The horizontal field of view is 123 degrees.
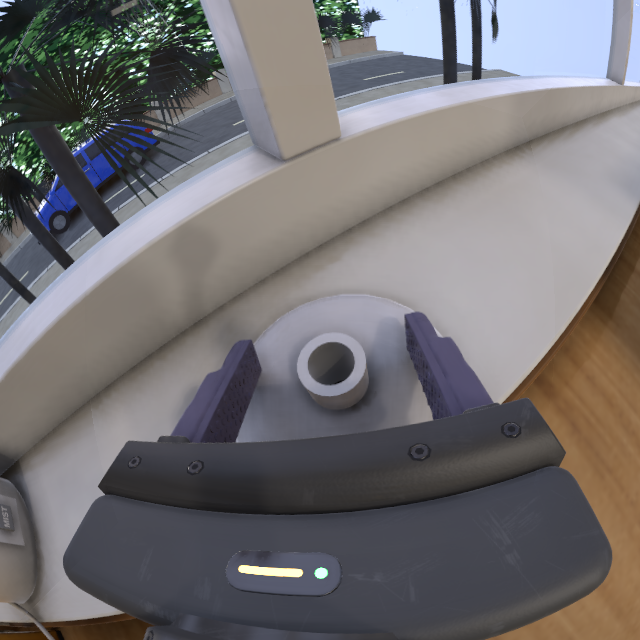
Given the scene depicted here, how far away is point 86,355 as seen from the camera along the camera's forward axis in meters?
0.184

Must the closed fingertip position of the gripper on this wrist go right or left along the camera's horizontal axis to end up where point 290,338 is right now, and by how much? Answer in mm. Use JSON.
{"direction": "left", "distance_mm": 22}

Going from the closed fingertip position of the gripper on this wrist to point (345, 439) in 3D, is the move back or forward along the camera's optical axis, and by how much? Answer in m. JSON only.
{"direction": "back", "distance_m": 0.090}

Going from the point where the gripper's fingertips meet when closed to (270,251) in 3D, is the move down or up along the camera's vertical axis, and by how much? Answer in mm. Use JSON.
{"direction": "up", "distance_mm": 65}

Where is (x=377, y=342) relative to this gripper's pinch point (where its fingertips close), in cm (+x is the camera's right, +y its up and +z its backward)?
(2.7, 0.0, -0.9)

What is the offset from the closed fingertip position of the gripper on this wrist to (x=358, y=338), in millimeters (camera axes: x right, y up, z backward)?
(17, 2, -13)

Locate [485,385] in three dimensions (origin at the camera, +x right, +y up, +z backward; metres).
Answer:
(0.101, -0.040, -0.160)

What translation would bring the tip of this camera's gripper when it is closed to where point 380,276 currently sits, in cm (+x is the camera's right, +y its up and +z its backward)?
(4.1, 4.5, -6.9)

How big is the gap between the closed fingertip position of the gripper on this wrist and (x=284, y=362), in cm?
3.1

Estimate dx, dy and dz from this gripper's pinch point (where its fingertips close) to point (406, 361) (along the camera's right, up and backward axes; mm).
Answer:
(41, -10, 0)

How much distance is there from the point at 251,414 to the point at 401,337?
0.092 metres

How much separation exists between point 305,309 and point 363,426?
0.084 meters

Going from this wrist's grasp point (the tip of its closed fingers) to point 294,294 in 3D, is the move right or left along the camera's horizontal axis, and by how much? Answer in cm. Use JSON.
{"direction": "left", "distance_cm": 2.4}

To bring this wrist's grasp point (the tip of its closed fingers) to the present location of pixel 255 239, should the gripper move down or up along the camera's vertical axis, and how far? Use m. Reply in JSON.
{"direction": "up", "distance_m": 0.071}

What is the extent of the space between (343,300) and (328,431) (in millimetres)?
83

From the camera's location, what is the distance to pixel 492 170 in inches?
10.84

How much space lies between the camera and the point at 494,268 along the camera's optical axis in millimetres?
204

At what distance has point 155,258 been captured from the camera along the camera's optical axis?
6.86 inches

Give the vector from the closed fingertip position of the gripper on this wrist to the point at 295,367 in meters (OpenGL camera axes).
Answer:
(-0.018, -0.014, -0.011)

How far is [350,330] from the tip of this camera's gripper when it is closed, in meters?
0.022
